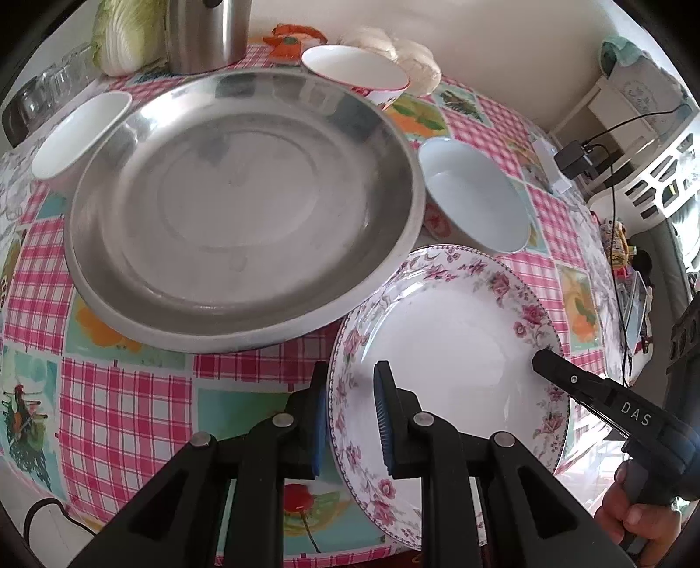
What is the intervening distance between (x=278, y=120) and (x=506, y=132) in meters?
0.418

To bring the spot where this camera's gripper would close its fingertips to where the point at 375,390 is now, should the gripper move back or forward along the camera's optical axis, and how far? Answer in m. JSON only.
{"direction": "back", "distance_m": 0.019}

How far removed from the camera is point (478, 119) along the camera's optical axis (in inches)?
13.25

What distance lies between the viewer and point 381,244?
5.67 inches

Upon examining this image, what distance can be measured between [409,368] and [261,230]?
0.390 ft

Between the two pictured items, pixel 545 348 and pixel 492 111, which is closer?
pixel 545 348

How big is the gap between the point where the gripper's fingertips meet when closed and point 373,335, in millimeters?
24

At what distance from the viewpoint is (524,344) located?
0.168 meters

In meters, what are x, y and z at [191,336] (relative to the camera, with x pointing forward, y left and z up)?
(0.093, 0.062, -0.014)

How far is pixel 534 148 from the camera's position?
371 mm

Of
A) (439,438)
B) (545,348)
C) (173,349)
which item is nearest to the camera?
(439,438)

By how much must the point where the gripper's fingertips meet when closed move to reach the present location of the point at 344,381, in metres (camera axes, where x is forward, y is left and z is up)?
(-0.011, 0.002, -0.002)

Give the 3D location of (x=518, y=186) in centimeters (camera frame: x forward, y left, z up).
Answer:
(29.4, -23.4, 15.8)

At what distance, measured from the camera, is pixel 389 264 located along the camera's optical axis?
0.415 ft

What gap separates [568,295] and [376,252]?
0.972 ft

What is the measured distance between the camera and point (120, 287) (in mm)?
103

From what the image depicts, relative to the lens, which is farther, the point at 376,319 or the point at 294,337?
the point at 376,319

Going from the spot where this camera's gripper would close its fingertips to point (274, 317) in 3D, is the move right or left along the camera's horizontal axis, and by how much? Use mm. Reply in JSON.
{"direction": "left", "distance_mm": 33}

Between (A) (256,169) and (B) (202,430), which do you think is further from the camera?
(A) (256,169)

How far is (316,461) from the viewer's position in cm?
6.7

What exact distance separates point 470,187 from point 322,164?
0.135 metres

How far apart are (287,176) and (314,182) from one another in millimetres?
20

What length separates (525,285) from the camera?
0.161 meters

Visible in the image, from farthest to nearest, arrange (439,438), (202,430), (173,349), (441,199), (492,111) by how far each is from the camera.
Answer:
1. (492,111)
2. (441,199)
3. (202,430)
4. (173,349)
5. (439,438)

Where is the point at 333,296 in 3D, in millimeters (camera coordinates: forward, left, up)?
(121, 7, 2)

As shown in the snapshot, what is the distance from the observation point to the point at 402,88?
19.5 cm

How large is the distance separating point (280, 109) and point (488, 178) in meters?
0.197
